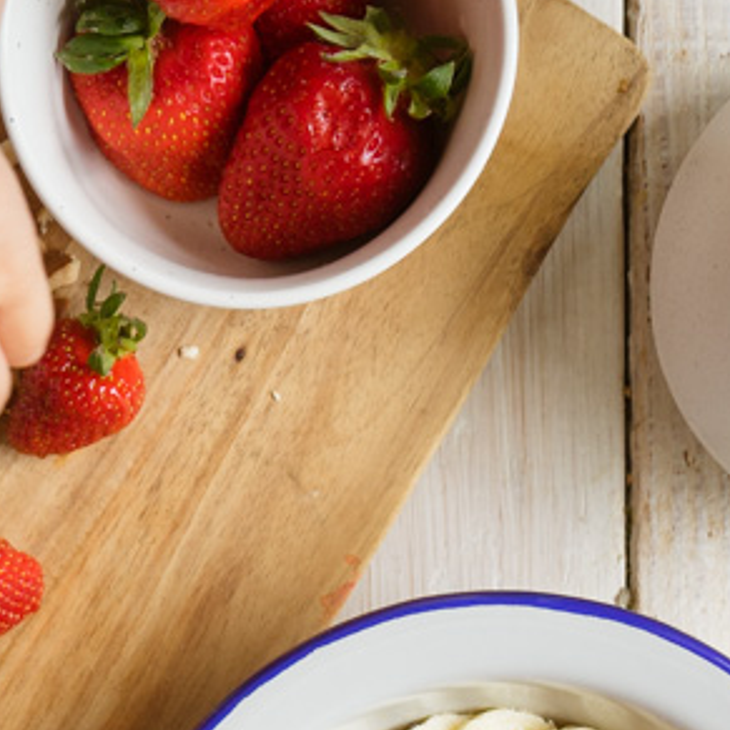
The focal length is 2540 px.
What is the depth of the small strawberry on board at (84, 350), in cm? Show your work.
Opposite edges: (122, 293), (11, 446)
Real span ~ 4.4 cm
Apparent span = sqrt((122 - 11)**2 + (446 - 293)**2) = 189 px
Depth = focal length * real span / apparent span = 2540 * 4.4 / 189 = 59.1 cm
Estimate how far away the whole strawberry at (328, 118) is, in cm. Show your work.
Opposite edges: (382, 8), (270, 261)
Real span ~ 6.2 cm
Apparent span = sqrt((382 - 270)**2 + (261 - 8)**2) = 277 px
Depth = focal length * real span / apparent span = 2540 * 6.2 / 277 = 56.9 cm
